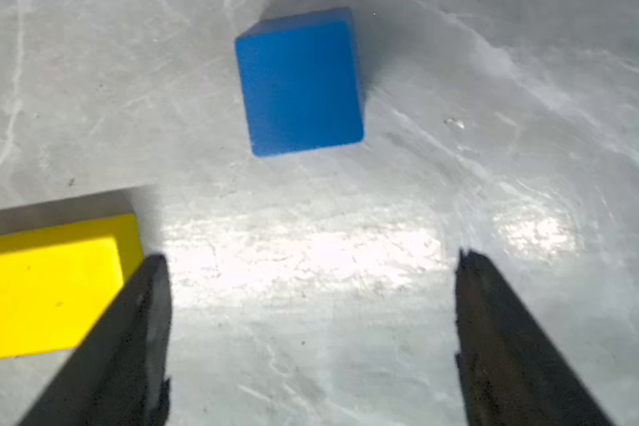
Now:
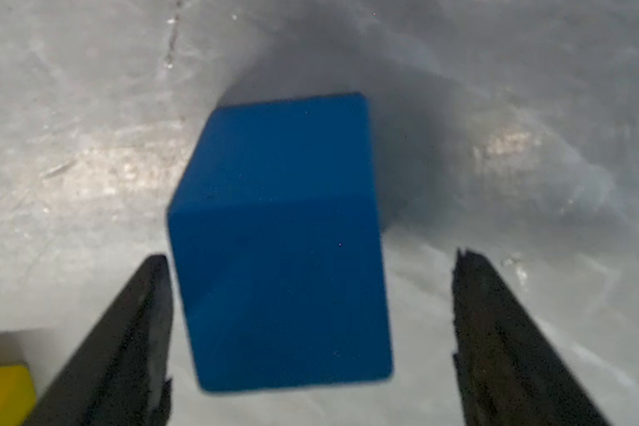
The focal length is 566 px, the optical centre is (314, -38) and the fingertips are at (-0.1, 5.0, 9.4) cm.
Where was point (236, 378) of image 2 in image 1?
[273, 141]
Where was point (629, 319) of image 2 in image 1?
[535, 159]
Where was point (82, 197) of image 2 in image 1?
[175, 86]
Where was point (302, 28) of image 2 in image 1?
out of view
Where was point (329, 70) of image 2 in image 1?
out of view
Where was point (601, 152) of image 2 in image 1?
[500, 39]
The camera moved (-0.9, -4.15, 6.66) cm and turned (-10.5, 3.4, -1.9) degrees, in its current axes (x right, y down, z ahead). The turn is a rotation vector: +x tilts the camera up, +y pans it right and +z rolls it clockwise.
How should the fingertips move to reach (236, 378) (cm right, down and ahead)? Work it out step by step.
Same point in image 1: (273, 141)
Lens distortion: small
With the camera's turn undone = (273, 141) rotated by (10.5, -3.4, 1.9) degrees = (237, 31)
Disparity in y = 31 - 378 = -347 px
Pixels from centre = 31 - (-38) = 69 px
Depth = (focal length * move down - pixels from centre * move ahead) / disparity = (566 * (-4.15) - 69 * 6.66) / (-347) = (-2348.9 - 459.54) / (-347) = -2808.44 / (-347) = 8.1 cm
Right of the camera ~ -1.1 cm
Down from the camera ~ 5.6 cm
From the fingertips = (right, down, depth) - fingertips = (-1.1, 5.6, 8.1) - (-0.1, 5.0, 9.4) = (-1.0, 0.6, -1.3) cm
Between the fingers? yes
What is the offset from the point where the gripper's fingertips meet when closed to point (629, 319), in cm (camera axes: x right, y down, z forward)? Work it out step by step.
Same point in image 1: (535, 159)
Lens distortion: small
With the camera's turn undone = (535, 159) rotated by (10.5, -3.4, 1.9) degrees = (484, 52)
Disparity in y = 52 - 319 = -267 px
Pixels from centre = 52 - (-38) = 90 px
Depth = (focal length * move down - pixels from centre * move ahead) / disparity = (566 * (-4.15) - 90 * 6.66) / (-267) = (-2348.9 - 599.4) / (-267) = -2948.3 / (-267) = 11.0 cm
Right of the camera ~ 6.1 cm
Down from the camera ~ 6.5 cm
From the fingertips = (right, down, depth) - fingertips = (6.1, 6.5, 11.0) - (-0.1, 5.0, 9.4) = (6.2, 1.5, 1.6) cm
Between the fingers? no
